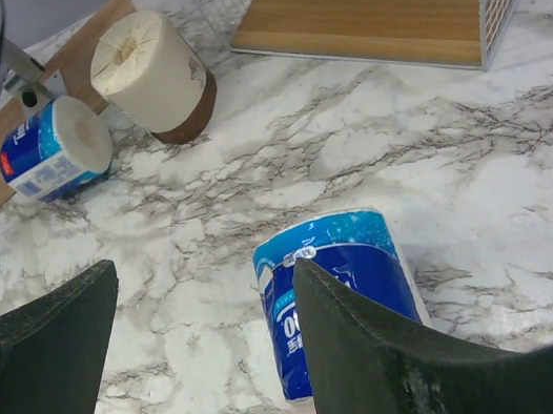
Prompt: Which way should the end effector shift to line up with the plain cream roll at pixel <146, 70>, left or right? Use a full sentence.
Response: Relative to the end effector, the plain cream roll at pixel <146, 70> falls on the left.

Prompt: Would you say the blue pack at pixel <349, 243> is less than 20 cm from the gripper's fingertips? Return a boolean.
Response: True

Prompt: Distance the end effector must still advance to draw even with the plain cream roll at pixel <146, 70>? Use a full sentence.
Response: Counting only the direction the gripper points, the plain cream roll at pixel <146, 70> is ahead of the jaw tips by 30.9 cm.

